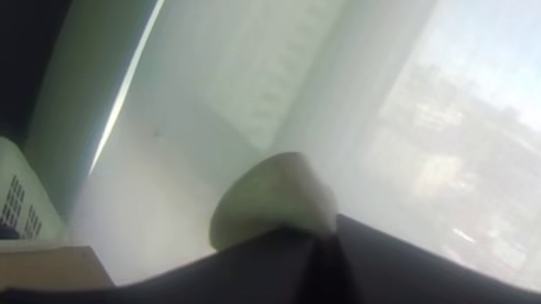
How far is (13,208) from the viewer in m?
1.011

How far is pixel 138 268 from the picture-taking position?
111.9cm

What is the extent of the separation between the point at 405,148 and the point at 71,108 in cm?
110.0

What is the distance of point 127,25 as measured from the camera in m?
1.252

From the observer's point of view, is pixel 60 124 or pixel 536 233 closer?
pixel 536 233

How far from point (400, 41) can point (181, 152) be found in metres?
0.538

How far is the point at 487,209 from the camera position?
62.8cm

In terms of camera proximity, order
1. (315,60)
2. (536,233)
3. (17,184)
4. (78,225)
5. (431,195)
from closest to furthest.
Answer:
1. (536,233)
2. (431,195)
3. (315,60)
4. (17,184)
5. (78,225)

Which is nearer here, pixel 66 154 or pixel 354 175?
pixel 354 175

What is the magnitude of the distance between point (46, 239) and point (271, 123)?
1.593 ft

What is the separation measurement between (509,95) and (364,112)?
0.240 metres

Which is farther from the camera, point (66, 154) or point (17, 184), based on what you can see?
point (66, 154)

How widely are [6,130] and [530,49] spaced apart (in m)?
1.711

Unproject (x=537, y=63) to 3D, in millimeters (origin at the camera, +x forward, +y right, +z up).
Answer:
(589, 372, 119)

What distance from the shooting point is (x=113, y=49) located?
4.219 feet

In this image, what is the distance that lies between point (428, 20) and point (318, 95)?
0.763 feet

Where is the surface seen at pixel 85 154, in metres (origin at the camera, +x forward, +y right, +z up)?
(1.326, -0.539, -0.015)

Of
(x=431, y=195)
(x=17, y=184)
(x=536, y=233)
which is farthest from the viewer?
(x=17, y=184)

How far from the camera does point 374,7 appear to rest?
0.769 meters

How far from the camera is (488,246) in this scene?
62.2cm

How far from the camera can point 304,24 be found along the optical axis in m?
0.862

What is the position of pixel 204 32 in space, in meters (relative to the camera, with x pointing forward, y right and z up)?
(1.036, -0.150, 0.261)

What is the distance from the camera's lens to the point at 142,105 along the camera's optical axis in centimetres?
115.8
